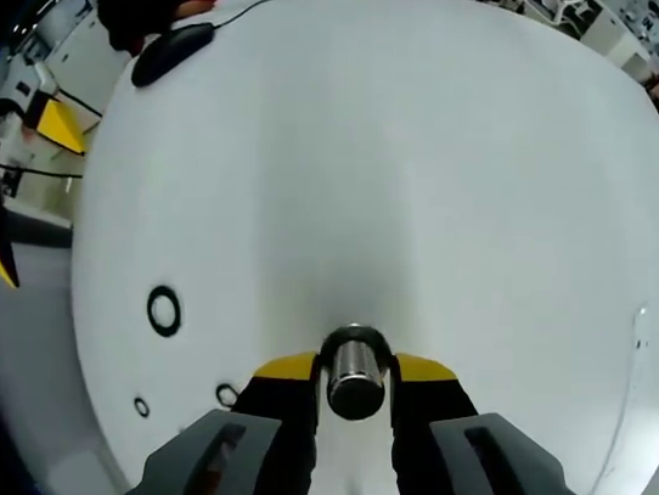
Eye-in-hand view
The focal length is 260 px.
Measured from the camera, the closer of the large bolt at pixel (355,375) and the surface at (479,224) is the large bolt at pixel (355,375).
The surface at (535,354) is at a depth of 12.0 cm.
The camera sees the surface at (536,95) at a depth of 15.4 cm.
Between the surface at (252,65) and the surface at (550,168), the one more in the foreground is the surface at (550,168).
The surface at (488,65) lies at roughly 16.3 cm from the camera.
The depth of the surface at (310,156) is 15.5 cm.
